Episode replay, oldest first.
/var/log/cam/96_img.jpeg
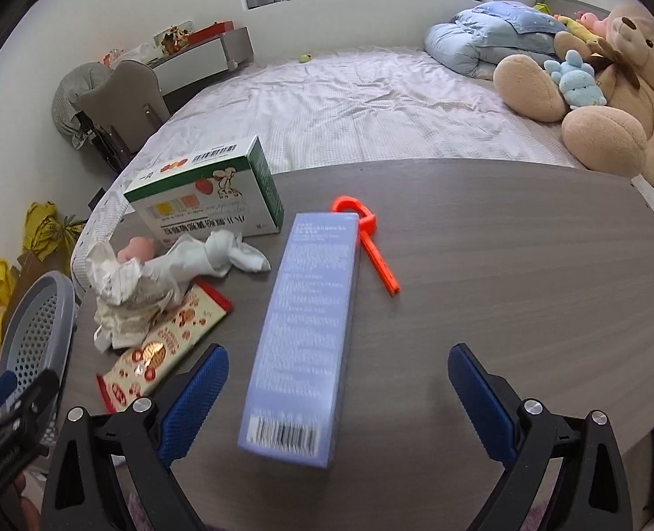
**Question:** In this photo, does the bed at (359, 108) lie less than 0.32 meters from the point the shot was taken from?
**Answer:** no

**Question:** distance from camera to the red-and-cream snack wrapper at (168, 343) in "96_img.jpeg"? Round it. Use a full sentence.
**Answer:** The camera is separated from the red-and-cream snack wrapper at (168, 343) in "96_img.jpeg" by 0.17 meters.

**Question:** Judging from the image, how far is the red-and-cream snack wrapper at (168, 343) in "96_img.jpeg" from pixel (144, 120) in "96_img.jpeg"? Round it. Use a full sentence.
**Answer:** Pixel (144, 120) in "96_img.jpeg" lies at a distance from the red-and-cream snack wrapper at (168, 343) in "96_img.jpeg" of about 1.29 meters.

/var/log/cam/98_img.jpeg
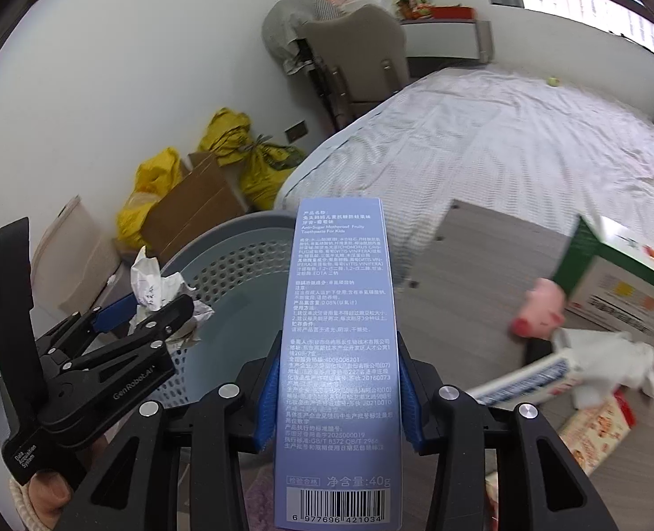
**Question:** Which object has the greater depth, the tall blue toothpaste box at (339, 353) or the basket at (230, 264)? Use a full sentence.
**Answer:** Of the pair the tall blue toothpaste box at (339, 353) and the basket at (230, 264), the one farther out is the basket.

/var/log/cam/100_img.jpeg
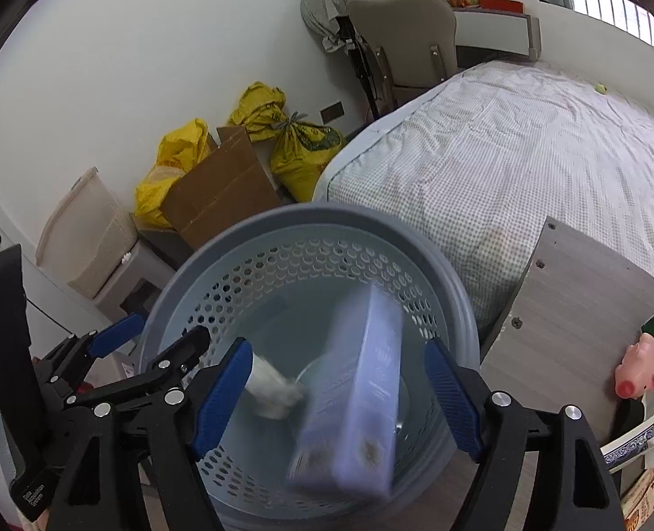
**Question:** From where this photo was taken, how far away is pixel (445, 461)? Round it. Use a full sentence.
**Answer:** By my estimate, pixel (445, 461) is 0.10 meters from the camera.

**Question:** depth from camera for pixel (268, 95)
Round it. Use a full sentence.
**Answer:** Looking through the camera, pixel (268, 95) is about 1.02 meters away.

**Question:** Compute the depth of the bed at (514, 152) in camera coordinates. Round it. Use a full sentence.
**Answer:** From the lens, the bed at (514, 152) is about 0.38 meters away.

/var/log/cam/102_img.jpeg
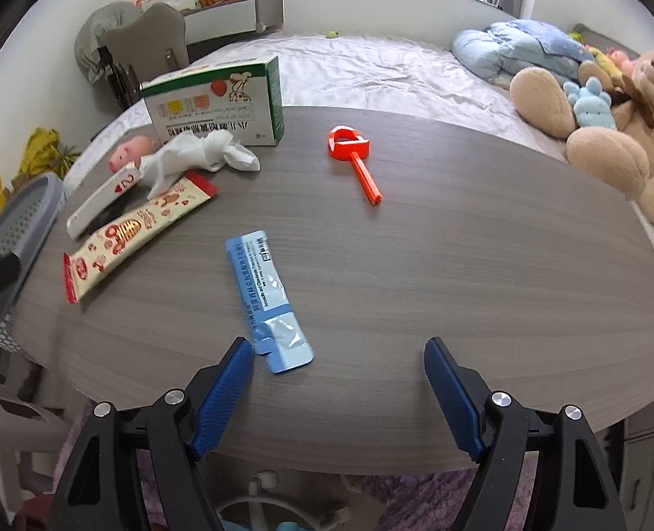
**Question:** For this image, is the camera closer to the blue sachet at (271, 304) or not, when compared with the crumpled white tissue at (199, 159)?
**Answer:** yes

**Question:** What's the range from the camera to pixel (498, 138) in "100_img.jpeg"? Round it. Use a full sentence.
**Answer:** Pixel (498, 138) in "100_img.jpeg" lies at roughly 0.42 meters from the camera.

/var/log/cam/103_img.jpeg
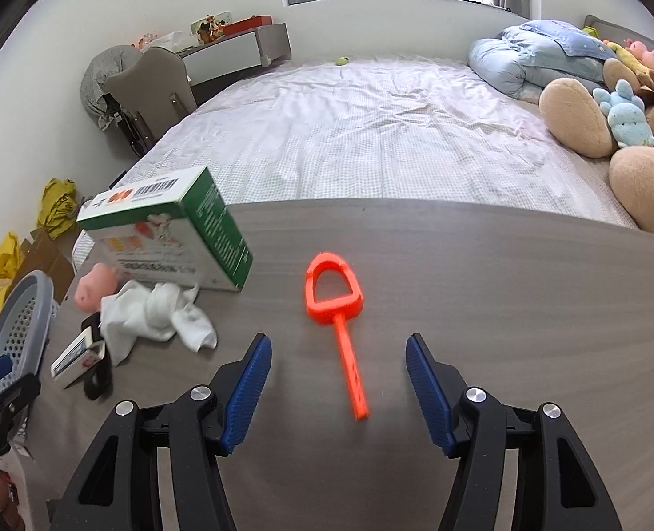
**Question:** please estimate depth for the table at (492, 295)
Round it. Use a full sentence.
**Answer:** The table at (492, 295) sits 0.14 meters from the camera.

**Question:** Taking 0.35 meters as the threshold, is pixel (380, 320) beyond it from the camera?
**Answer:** no

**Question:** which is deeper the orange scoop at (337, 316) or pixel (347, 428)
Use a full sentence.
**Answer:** As for the orange scoop at (337, 316) and pixel (347, 428), the farther away is the orange scoop at (337, 316).

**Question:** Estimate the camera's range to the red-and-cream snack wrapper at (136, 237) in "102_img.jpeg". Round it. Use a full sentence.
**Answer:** From where the picture was taken, the red-and-cream snack wrapper at (136, 237) in "102_img.jpeg" is about 0.15 meters away.

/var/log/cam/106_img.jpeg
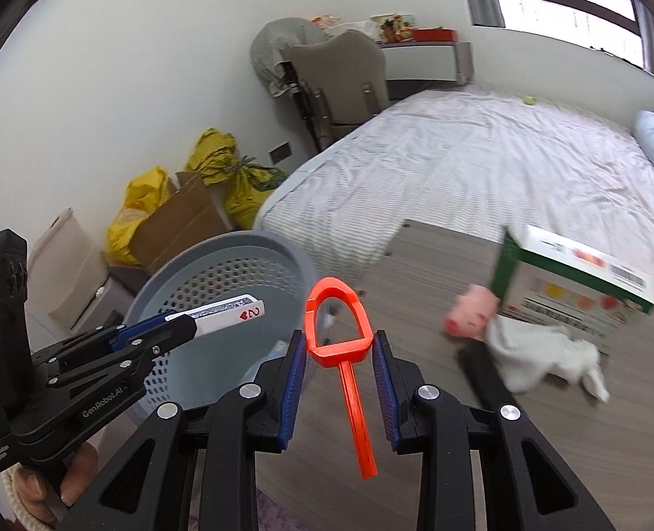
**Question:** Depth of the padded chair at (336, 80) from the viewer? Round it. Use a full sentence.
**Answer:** The distance from the camera to the padded chair at (336, 80) comes out to 1.05 meters.

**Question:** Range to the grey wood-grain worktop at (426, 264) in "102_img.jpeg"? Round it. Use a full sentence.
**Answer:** The camera depth at the grey wood-grain worktop at (426, 264) in "102_img.jpeg" is 0.15 meters.

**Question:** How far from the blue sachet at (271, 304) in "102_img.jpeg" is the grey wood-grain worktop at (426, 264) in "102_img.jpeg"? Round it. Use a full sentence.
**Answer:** The vector from the grey wood-grain worktop at (426, 264) in "102_img.jpeg" to the blue sachet at (271, 304) in "102_img.jpeg" has a length of 0.09 meters.

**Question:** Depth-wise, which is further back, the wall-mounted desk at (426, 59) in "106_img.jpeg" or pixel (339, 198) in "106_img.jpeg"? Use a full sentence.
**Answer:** Checking the wall-mounted desk at (426, 59) in "106_img.jpeg" against pixel (339, 198) in "106_img.jpeg", the farther from the camera turns out to be the wall-mounted desk at (426, 59) in "106_img.jpeg".

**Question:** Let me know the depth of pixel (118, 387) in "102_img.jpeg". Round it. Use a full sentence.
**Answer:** The distance from the camera to pixel (118, 387) in "102_img.jpeg" comes out to 0.11 meters.

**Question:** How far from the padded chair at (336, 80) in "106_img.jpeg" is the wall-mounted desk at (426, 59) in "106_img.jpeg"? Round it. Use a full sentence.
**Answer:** The distance from the wall-mounted desk at (426, 59) in "106_img.jpeg" to the padded chair at (336, 80) in "106_img.jpeg" is 0.44 meters.

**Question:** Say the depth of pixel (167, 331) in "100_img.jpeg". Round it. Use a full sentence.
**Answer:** From the lens, pixel (167, 331) in "100_img.jpeg" is about 0.22 meters away.

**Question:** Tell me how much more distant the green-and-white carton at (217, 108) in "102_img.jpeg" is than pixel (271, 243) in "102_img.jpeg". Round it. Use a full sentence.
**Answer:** How much farther the green-and-white carton at (217, 108) in "102_img.jpeg" is than pixel (271, 243) in "102_img.jpeg" from the camera: 0.03 meters.

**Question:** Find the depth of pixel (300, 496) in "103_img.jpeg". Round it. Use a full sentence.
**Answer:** By my estimate, pixel (300, 496) in "103_img.jpeg" is 0.09 meters from the camera.

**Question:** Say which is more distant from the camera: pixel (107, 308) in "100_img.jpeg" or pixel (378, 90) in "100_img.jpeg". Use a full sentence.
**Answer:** Between pixel (378, 90) in "100_img.jpeg" and pixel (107, 308) in "100_img.jpeg", the one that lies farther from the camera is pixel (378, 90) in "100_img.jpeg".

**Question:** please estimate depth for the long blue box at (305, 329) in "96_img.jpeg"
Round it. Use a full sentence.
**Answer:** The camera depth at the long blue box at (305, 329) in "96_img.jpeg" is 0.14 meters.

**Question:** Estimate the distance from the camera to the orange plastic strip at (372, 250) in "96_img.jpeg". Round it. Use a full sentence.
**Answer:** The orange plastic strip at (372, 250) in "96_img.jpeg" lies at roughly 0.19 meters from the camera.

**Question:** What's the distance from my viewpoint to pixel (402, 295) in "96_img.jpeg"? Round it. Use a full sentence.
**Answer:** The range from the camera to pixel (402, 295) in "96_img.jpeg" is 0.17 meters.

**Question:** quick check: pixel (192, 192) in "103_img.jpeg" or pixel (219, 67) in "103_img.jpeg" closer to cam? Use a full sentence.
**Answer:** Weighing pixel (192, 192) in "103_img.jpeg" against pixel (219, 67) in "103_img.jpeg" for camera distance, the nearer is pixel (192, 192) in "103_img.jpeg".

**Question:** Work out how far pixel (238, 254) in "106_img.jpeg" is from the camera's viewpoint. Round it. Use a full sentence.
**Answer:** Pixel (238, 254) in "106_img.jpeg" is at a depth of 0.36 meters.

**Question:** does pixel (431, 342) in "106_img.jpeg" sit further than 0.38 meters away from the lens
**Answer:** no

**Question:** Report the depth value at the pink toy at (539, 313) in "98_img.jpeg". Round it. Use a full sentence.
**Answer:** The distance between the lens and the pink toy at (539, 313) in "98_img.jpeg" is 0.14 meters.

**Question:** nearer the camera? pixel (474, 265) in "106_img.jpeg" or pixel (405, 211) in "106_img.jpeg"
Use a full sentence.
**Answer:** Comparing how far pixel (474, 265) in "106_img.jpeg" and pixel (405, 211) in "106_img.jpeg" are from the camera, the nearer is pixel (474, 265) in "106_img.jpeg".

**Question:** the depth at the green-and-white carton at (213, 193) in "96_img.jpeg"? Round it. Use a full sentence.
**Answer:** The photo places the green-and-white carton at (213, 193) in "96_img.jpeg" at a depth of 0.19 meters.

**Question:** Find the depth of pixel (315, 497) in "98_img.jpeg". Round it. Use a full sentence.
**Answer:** The camera is separated from pixel (315, 497) in "98_img.jpeg" by 0.06 meters.

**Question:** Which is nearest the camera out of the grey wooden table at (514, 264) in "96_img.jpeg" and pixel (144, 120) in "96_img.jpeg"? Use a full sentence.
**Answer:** Checking the grey wooden table at (514, 264) in "96_img.jpeg" against pixel (144, 120) in "96_img.jpeg", the one with less depth is the grey wooden table at (514, 264) in "96_img.jpeg".

